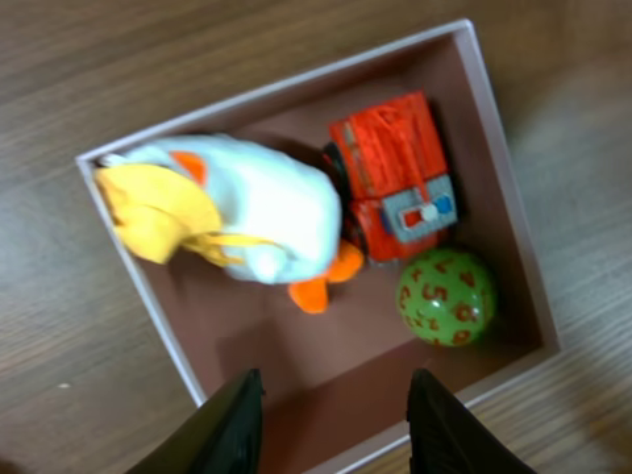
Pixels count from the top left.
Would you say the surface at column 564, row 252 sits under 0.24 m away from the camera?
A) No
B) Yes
A
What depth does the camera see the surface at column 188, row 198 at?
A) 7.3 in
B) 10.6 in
A
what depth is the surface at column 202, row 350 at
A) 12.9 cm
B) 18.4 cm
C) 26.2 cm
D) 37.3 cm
C
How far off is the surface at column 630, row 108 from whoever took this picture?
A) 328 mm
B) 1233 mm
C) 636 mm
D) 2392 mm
A
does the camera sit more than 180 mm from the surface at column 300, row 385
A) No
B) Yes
B
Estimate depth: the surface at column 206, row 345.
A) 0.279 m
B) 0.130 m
A
